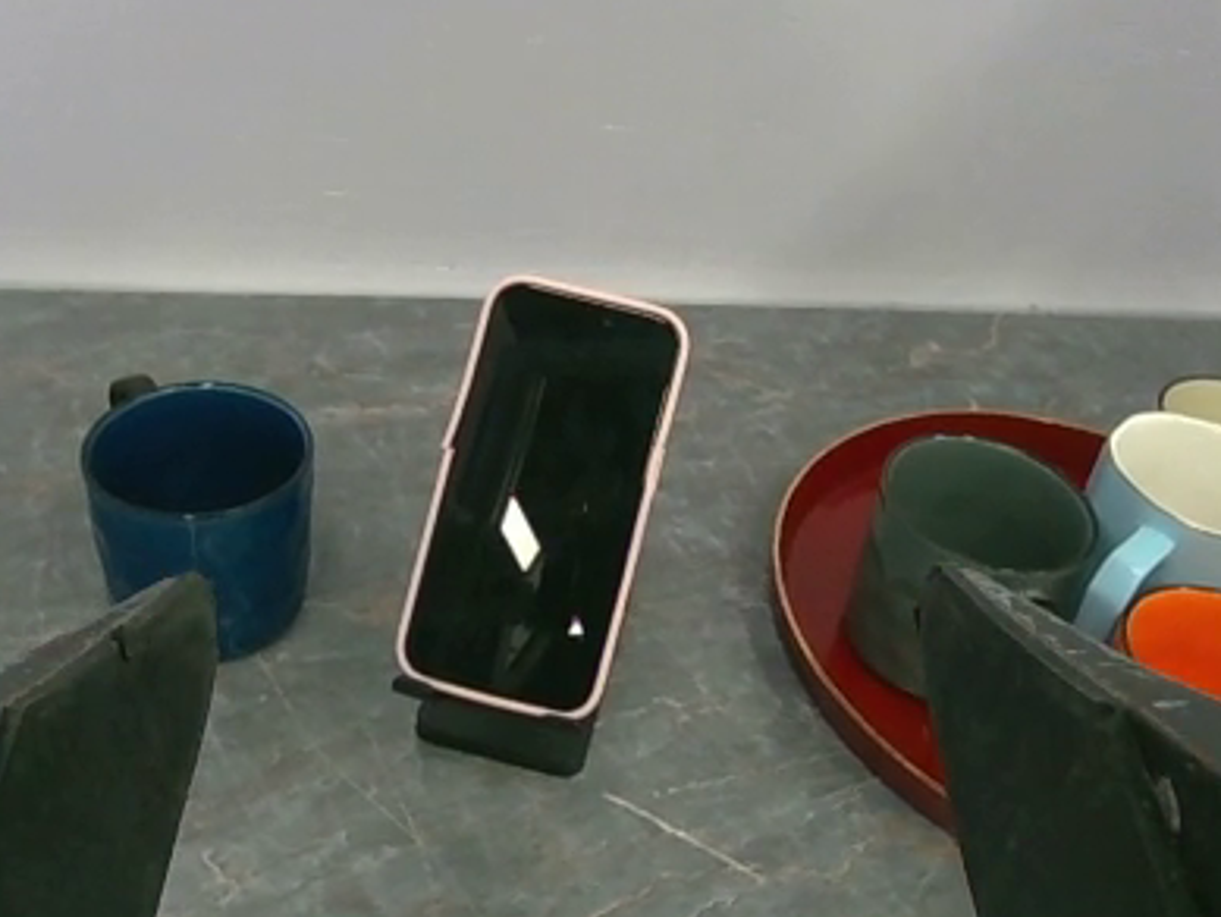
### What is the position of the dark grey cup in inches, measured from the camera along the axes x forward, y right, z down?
(21.8, 7.0, 1.0)

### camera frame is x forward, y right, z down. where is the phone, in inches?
(17.3, -0.1, -0.9)

